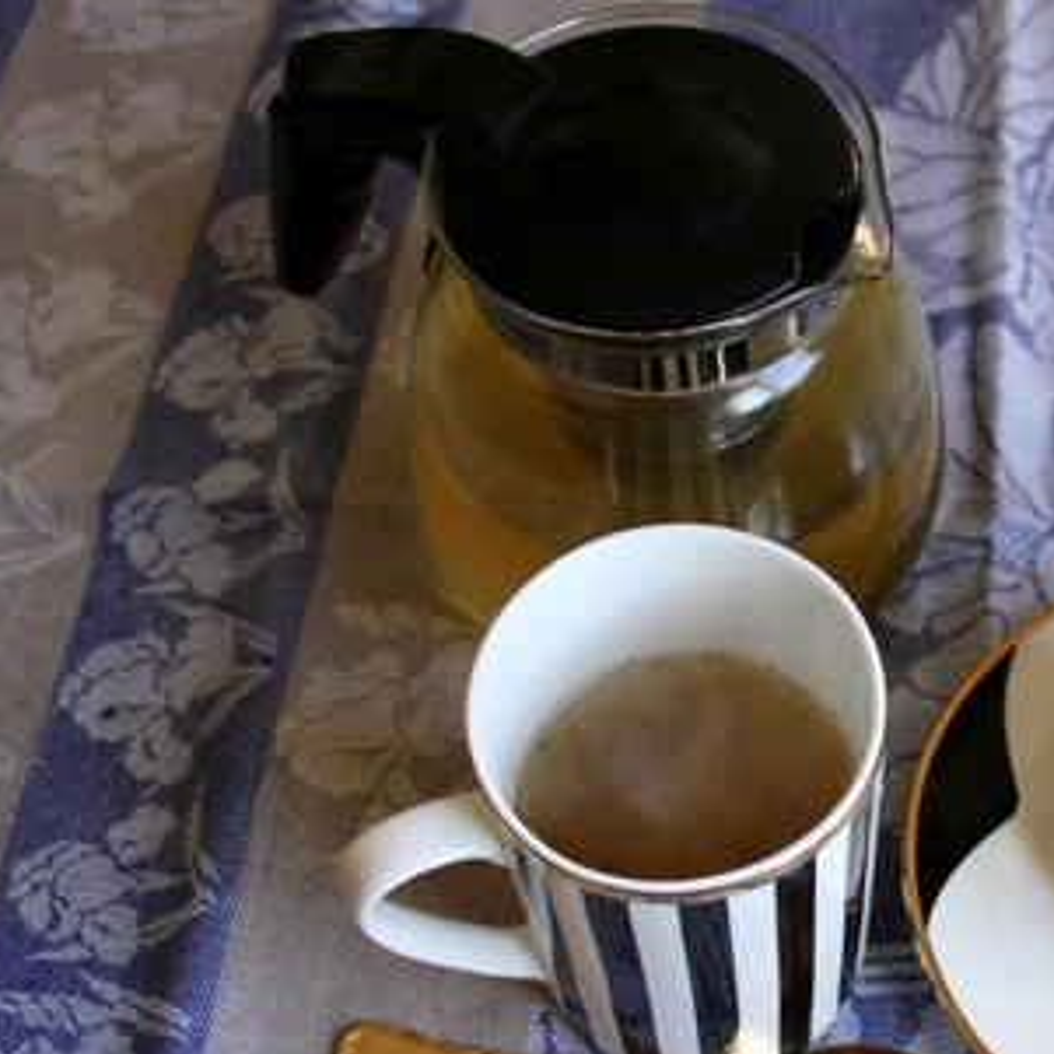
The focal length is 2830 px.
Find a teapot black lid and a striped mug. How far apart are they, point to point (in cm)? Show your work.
Teapot black lid: pixel (583, 169), depth ≈ 60.4 cm
Striped mug: pixel (656, 933), depth ≈ 58.6 cm
Gap across the image ≈ 16.2 cm
Depth gap = 60.4 − 58.6 = 1.8 cm
Distance = √(gap across the image² + depth gap²) = √(16.2² + 1.8²) = 16.3 cm
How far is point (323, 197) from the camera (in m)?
0.665
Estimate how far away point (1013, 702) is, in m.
0.695
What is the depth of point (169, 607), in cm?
73.6
